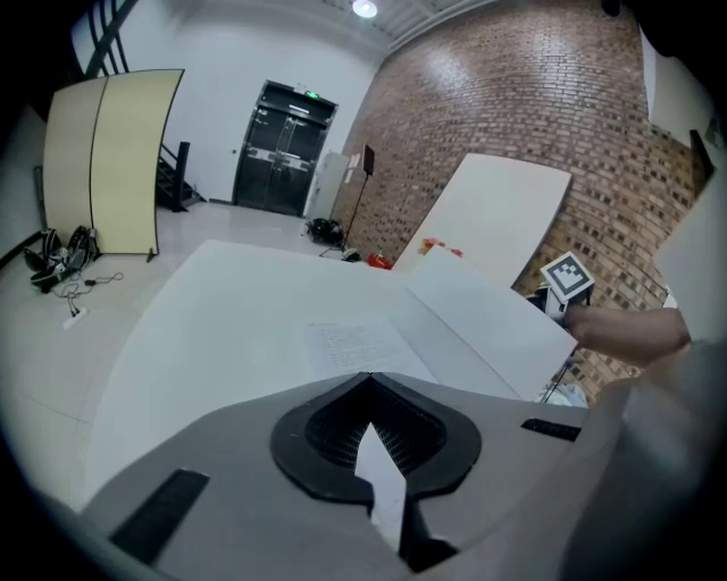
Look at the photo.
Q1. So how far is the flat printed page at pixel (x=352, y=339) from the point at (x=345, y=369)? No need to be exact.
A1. 6 cm

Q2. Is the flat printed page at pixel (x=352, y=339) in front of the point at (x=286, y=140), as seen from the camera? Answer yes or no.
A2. Yes

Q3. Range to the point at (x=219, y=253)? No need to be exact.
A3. 33 cm

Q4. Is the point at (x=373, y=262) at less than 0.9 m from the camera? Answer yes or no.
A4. No

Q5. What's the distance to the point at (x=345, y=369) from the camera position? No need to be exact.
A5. 22 cm

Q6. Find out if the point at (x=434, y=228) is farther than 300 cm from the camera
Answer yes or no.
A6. No

